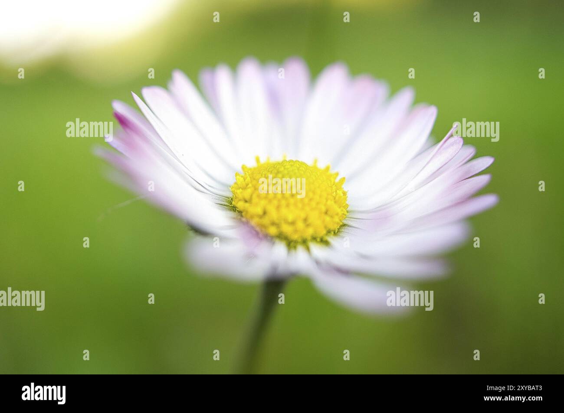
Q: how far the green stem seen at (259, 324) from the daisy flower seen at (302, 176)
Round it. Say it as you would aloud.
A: one centimetre
